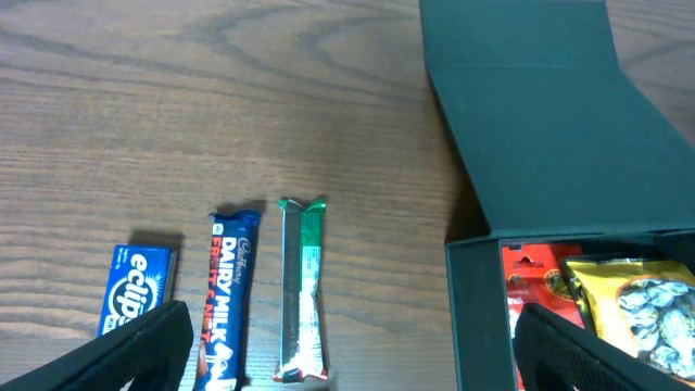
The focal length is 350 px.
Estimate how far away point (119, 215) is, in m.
0.271
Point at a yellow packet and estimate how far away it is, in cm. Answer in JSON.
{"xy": [637, 289], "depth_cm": 25.3}
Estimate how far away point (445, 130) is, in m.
0.316
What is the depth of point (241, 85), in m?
0.302
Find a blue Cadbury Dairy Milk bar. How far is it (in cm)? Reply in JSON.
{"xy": [235, 228], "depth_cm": 26.3}
